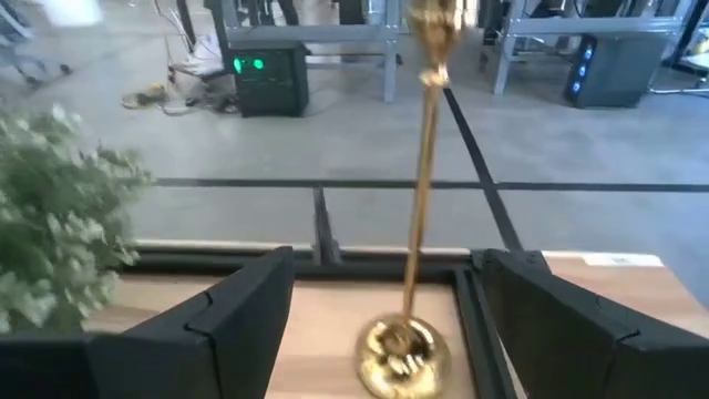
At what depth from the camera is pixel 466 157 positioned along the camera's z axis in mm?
1977

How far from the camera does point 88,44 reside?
398.7cm

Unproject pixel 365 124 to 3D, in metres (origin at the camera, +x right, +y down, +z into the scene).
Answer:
(0.063, -0.509, 2.359)

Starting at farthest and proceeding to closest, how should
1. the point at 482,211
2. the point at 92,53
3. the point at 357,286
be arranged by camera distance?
the point at 92,53, the point at 482,211, the point at 357,286

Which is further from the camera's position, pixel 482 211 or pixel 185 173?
pixel 185 173

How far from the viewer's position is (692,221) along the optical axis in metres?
1.533

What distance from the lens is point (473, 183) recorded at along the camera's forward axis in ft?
5.845

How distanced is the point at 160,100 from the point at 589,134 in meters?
3.035

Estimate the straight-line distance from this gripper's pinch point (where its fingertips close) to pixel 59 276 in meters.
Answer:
0.142

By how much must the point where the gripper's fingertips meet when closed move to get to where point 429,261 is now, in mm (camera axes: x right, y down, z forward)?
(54, 33, 203)

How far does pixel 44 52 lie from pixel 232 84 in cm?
233.6

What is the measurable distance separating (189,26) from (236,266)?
11.053 feet

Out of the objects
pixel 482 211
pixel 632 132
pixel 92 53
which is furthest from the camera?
pixel 92 53

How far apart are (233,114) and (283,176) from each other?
954 mm

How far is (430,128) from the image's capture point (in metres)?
0.152

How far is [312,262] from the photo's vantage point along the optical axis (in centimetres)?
30.7

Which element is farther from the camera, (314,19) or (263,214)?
(314,19)

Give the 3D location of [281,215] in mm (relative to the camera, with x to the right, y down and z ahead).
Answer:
(-335, 62, 1634)

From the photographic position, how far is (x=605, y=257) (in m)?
0.330

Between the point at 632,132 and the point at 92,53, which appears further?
the point at 92,53

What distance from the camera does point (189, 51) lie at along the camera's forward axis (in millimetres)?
3069

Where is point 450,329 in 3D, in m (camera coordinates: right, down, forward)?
(0.072, 0.097, 0.271)

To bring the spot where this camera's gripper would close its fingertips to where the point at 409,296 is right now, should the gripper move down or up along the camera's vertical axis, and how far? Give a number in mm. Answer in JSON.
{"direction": "down", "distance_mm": 41}

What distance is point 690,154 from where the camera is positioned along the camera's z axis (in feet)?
6.459

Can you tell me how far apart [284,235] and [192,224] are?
0.437m

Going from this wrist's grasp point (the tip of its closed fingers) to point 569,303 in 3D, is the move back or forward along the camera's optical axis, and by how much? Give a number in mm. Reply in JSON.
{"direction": "back", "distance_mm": 40}

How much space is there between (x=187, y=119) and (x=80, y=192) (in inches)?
103.66
